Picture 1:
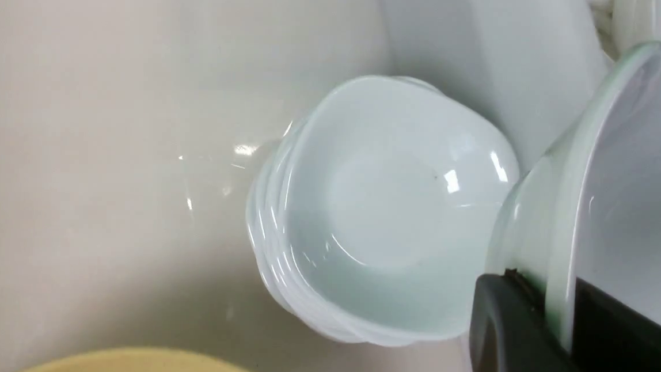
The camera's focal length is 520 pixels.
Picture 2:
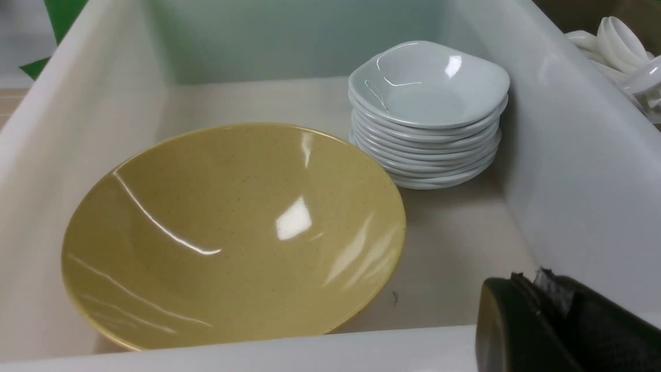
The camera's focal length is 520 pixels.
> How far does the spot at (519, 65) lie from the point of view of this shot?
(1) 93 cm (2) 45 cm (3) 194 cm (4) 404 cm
(2)
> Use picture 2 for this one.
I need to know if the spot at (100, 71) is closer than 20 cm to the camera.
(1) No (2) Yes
(1)
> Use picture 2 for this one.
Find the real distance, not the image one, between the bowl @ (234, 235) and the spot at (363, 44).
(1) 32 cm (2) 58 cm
(1)
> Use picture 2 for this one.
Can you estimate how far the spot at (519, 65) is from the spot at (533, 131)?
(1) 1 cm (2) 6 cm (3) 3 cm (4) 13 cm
(2)
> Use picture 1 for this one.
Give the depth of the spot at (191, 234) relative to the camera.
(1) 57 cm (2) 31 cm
(2)
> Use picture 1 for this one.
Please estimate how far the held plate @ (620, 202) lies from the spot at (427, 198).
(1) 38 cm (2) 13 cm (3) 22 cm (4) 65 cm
(2)
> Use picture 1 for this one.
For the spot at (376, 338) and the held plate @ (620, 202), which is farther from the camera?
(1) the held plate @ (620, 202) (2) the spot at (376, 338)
(2)
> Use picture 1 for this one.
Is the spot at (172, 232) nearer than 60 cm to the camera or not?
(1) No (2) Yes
(2)
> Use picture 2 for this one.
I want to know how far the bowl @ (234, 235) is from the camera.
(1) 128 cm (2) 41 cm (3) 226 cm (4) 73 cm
(2)
